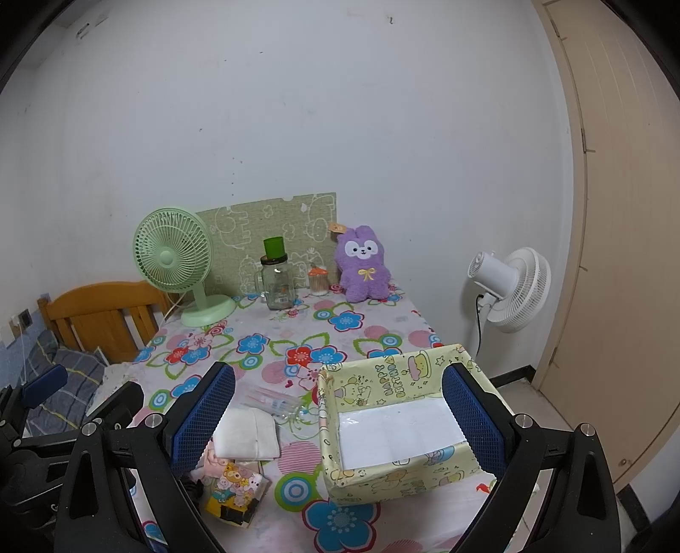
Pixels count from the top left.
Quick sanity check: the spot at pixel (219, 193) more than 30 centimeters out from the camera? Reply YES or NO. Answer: YES
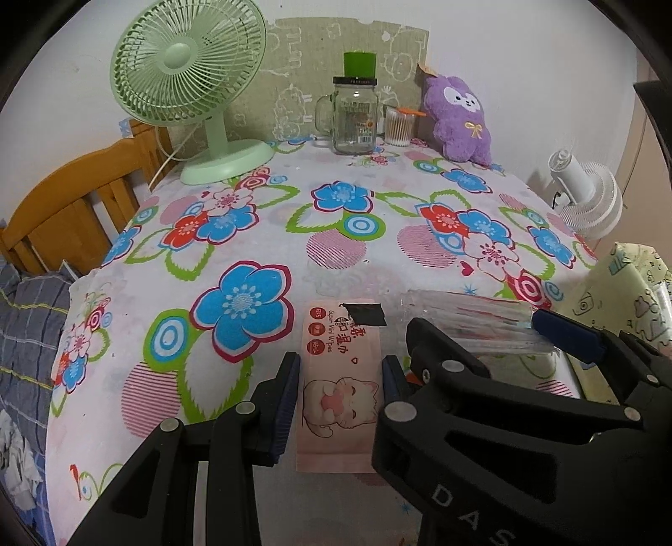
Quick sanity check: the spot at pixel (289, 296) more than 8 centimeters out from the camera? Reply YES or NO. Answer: YES
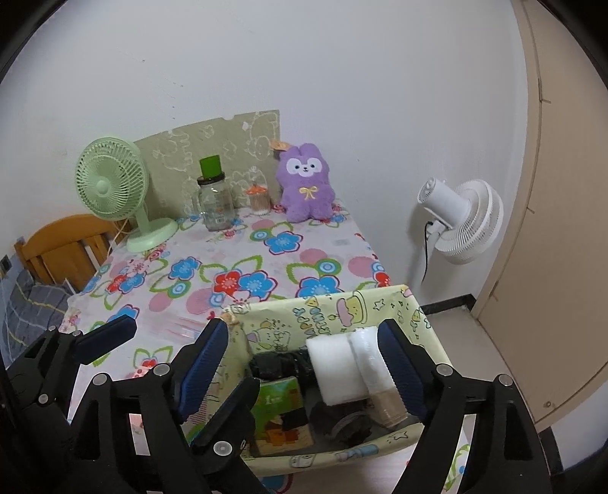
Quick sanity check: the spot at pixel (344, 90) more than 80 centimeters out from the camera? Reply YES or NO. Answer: NO
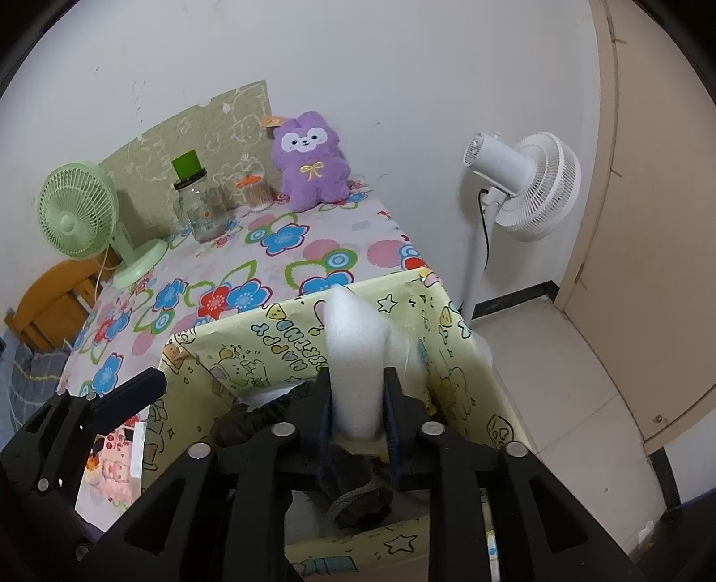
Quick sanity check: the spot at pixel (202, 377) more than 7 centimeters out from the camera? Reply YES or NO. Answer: YES
